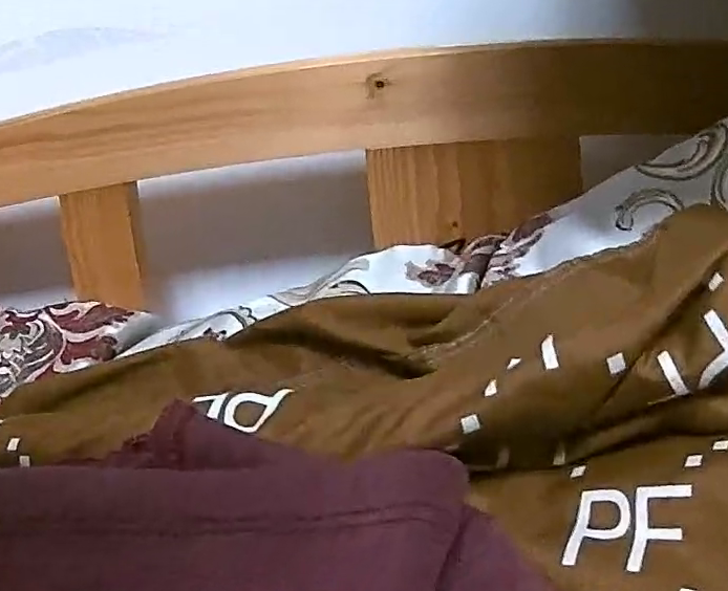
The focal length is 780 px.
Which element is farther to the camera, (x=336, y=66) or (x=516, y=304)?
(x=336, y=66)

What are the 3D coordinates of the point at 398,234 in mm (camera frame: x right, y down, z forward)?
(19, -35, 447)

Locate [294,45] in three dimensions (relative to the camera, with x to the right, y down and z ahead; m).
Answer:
(-0.045, -0.163, 0.492)

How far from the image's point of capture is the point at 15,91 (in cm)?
52.0

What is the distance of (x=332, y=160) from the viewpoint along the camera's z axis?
1.506ft

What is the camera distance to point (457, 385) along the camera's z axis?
21.3cm

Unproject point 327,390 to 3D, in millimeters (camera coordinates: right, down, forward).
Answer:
(-11, 29, 241)

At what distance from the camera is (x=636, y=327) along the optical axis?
193 millimetres

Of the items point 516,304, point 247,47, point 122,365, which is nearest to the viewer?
point 516,304

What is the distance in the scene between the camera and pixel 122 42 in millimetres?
504

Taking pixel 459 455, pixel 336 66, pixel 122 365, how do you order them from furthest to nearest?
pixel 336 66 > pixel 122 365 > pixel 459 455

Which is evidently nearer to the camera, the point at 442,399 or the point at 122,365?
the point at 442,399

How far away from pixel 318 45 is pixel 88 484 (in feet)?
1.204

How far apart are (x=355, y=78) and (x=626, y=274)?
225 mm

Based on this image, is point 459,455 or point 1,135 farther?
point 1,135

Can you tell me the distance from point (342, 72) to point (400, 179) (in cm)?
6.9

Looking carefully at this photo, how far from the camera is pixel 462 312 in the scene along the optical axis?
276 millimetres

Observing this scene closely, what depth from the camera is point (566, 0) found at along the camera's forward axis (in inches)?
18.32

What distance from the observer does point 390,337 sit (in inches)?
11.17

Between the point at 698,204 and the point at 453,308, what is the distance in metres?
0.113

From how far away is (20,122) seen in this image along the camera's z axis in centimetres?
45.5

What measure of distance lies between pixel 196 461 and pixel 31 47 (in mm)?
426

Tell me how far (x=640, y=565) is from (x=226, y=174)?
0.360 meters
